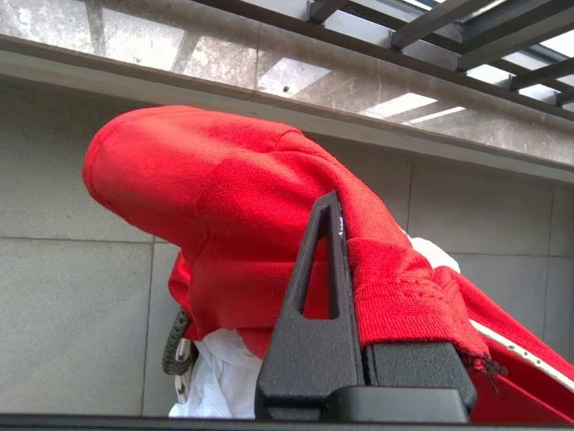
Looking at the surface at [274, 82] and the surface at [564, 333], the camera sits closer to the surface at [274, 82].
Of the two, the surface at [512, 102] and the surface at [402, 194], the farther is the surface at [402, 194].
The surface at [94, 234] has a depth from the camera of 71.9 cm.
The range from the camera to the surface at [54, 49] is 46.2 cm.
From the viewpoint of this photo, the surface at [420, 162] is 101.8 cm away.
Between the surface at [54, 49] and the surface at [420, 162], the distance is 83.7 cm.
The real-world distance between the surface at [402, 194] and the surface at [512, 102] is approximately 34.0 cm.
